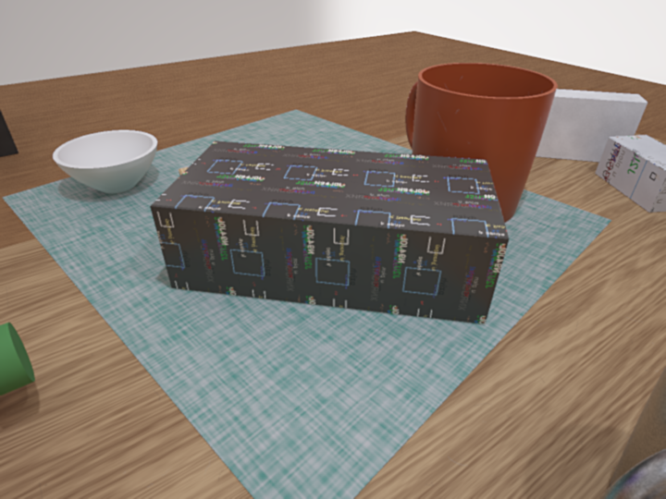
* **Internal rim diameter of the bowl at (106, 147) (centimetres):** 7.6 centimeters
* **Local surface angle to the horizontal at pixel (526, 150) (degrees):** 88°
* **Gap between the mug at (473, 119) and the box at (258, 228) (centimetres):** 0.6 centimeters
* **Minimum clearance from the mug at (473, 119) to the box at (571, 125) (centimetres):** 8.4 centimeters
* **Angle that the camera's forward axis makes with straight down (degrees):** 55°
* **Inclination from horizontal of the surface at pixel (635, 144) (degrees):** 0°
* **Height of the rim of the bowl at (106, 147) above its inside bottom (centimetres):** 3.5 centimeters
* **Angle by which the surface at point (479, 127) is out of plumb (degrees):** 1°
